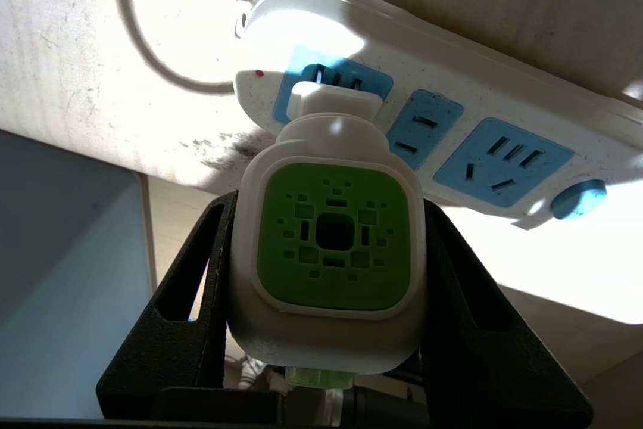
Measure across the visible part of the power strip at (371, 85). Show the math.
Real size ≈ 17.1 cm
Edges: (242, 31), (609, 185)
Size in the image = √((609 - 242)² + (185 - 31)²) = 398 px
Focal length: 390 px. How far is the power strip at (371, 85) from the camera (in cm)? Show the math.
Distance = focal length × real size / size in the image = 390 × 17.1 / 398 = 16.8 cm
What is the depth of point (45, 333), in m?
0.986
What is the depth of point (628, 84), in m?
0.154
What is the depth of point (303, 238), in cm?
10.0
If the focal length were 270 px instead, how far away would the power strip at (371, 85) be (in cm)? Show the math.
Distance = focal length × real size / size in the image = 270 × 17.1 / 398 = 11.6 cm
